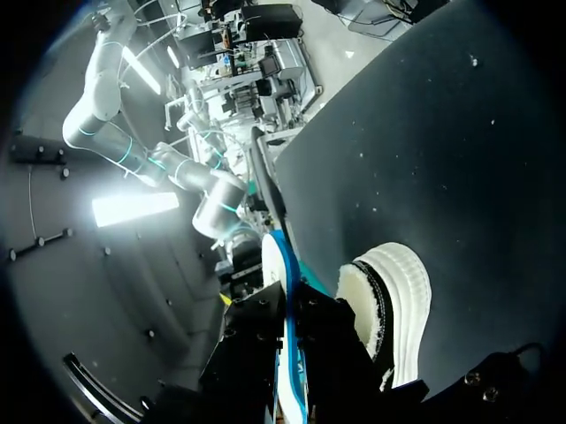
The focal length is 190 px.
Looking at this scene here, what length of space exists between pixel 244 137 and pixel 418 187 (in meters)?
5.130

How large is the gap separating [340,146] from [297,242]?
0.517m

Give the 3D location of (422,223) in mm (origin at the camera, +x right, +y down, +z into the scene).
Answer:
(92, 4, 105)

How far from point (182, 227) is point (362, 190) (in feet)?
15.511

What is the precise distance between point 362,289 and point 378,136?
114 mm

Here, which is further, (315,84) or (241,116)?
(241,116)

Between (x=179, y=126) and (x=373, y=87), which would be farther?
(x=179, y=126)

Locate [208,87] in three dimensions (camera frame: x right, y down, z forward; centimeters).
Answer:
(-83.5, -134.7, 146.4)

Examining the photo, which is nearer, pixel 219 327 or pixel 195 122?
pixel 195 122

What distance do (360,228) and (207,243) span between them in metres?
5.452

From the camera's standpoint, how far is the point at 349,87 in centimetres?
12.7

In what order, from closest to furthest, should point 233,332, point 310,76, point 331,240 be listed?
point 233,332
point 331,240
point 310,76

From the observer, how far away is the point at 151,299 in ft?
7.383

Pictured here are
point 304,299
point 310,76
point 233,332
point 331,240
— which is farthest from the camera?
point 310,76

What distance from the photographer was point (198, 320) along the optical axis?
324.4cm

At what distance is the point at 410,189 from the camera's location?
0.109 m

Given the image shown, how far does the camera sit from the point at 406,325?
104 millimetres

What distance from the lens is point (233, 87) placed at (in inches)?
63.77

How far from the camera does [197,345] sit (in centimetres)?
257.9

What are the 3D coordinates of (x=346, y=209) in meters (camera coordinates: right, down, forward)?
(0.071, -0.009, 0.222)

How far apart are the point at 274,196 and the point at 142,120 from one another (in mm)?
3683

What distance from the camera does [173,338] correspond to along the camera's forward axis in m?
2.344

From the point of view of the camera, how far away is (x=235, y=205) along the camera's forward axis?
468 mm
